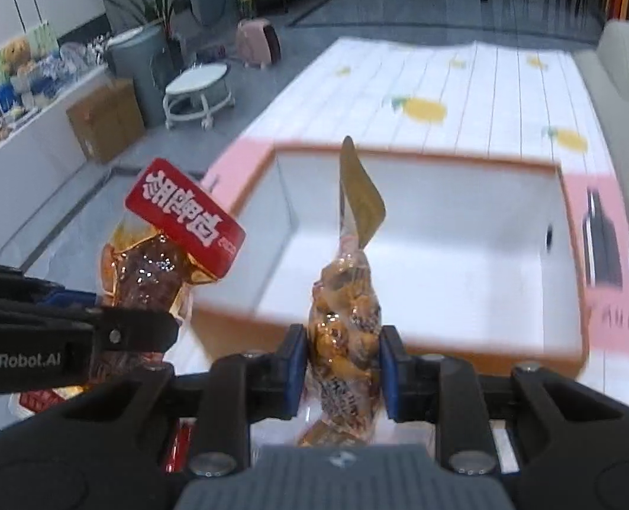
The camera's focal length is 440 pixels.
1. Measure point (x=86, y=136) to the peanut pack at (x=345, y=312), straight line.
175.3 centimeters
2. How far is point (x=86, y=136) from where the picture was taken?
154.6 centimeters
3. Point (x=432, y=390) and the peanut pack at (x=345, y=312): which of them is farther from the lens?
the peanut pack at (x=345, y=312)
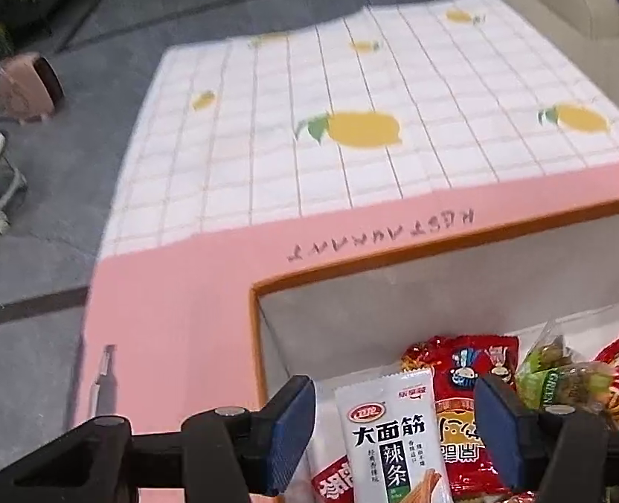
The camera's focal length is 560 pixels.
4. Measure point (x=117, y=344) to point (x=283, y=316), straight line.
19.8 centimeters
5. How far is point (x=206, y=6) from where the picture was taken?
231.2 centimeters
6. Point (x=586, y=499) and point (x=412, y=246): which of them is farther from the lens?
point (x=412, y=246)
